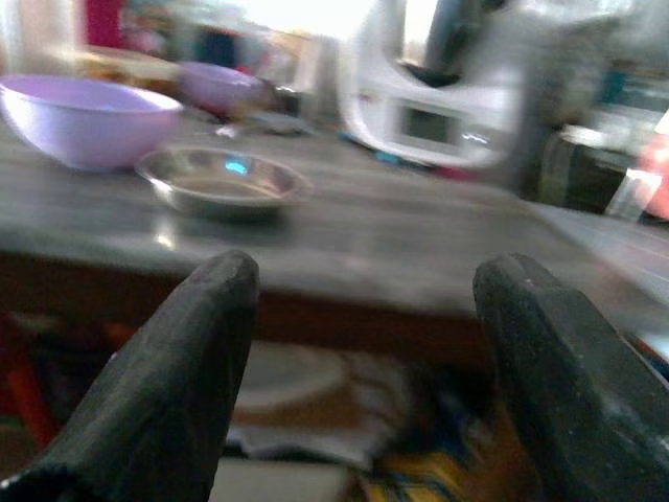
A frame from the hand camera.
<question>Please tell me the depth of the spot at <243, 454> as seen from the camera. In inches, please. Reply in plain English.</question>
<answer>25.2 inches.</answer>
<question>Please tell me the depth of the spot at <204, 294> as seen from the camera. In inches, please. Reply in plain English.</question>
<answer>2.9 inches.</answer>
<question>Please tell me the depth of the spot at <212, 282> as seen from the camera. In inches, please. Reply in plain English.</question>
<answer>3.1 inches.</answer>
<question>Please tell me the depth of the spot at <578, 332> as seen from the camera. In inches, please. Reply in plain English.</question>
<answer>2.5 inches.</answer>
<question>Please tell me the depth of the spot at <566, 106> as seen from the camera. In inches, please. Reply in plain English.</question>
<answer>31.8 inches.</answer>
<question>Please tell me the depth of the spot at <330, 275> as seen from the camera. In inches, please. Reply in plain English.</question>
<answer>10.2 inches.</answer>
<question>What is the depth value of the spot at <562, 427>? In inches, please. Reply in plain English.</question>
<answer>Depth: 2.5 inches.</answer>
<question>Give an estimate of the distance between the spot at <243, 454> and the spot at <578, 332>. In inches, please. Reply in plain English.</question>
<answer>That's roughly 26.5 inches.</answer>
